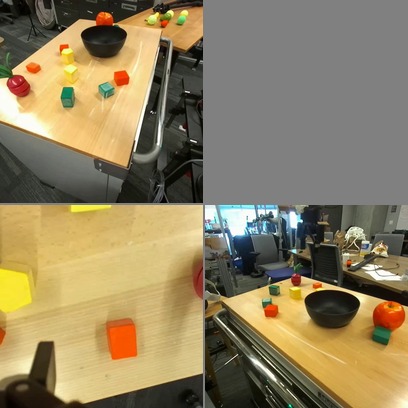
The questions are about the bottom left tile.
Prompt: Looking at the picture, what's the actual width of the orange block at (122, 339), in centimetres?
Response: 3.1 cm

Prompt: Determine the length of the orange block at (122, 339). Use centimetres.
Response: 4.4 cm

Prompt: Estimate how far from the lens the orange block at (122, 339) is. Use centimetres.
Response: 34.0 cm

